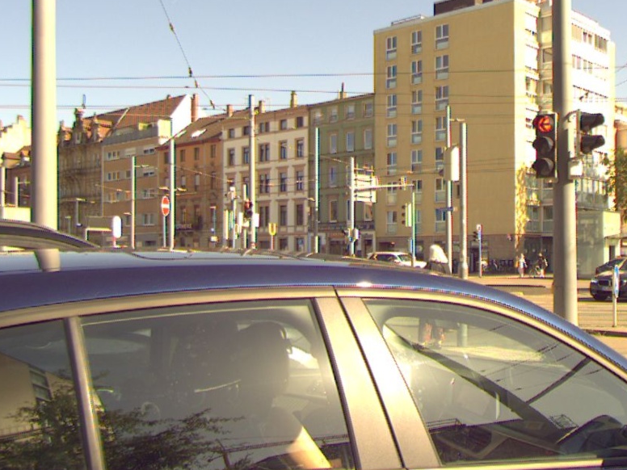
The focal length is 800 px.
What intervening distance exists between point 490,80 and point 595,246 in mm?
22628

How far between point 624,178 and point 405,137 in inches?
810

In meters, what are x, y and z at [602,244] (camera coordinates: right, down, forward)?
(18.53, 0.58, 50.17)

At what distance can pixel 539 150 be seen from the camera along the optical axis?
10203 mm

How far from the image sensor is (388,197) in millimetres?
76525

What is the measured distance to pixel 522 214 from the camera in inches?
2693

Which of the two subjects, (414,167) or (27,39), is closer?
(27,39)

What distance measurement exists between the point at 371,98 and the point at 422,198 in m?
11.6

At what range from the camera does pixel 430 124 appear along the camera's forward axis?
73180 millimetres

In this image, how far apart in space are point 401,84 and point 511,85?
38.8 ft

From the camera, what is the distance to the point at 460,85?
70.7 m

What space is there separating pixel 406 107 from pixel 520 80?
11.3 m

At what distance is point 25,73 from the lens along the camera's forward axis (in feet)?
28.5

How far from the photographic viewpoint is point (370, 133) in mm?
78207

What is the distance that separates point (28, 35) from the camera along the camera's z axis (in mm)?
8557

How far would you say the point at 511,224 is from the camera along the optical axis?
220ft

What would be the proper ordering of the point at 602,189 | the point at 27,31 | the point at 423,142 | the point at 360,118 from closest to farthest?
the point at 27,31
the point at 602,189
the point at 423,142
the point at 360,118

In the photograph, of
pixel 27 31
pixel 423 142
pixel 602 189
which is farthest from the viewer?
pixel 423 142

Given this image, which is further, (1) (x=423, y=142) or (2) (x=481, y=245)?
(1) (x=423, y=142)

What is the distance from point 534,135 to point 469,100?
61.8 meters

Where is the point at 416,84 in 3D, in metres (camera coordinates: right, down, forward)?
(9.78, -13.59, 74.74)

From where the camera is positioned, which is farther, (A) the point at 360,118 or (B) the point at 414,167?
(A) the point at 360,118

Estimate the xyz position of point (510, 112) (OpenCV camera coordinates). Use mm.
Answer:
(16886, -9987, 67323)
